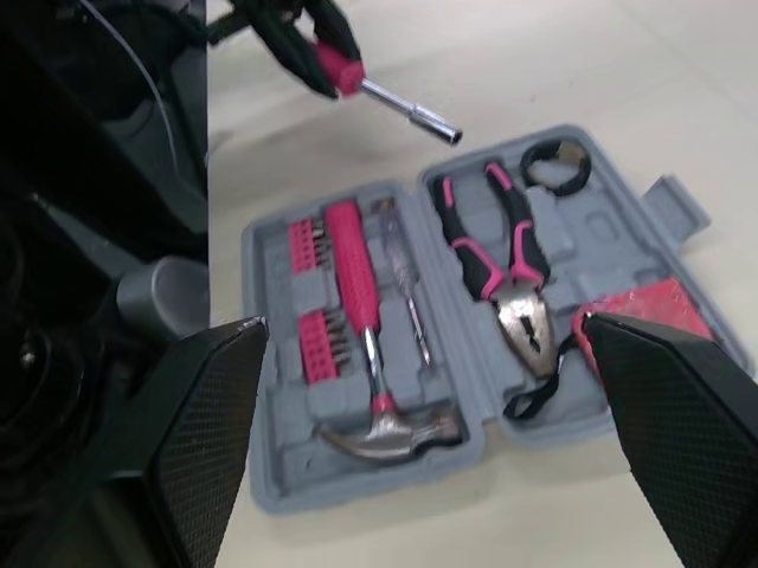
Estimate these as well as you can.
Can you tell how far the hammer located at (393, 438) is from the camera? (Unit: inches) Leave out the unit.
9.3
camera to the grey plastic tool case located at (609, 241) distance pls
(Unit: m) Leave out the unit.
0.272
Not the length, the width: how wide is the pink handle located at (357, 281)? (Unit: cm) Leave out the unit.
2.2
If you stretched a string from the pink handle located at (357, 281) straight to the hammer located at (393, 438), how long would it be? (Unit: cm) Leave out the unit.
9.7
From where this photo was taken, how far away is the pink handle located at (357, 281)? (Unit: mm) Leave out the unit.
287
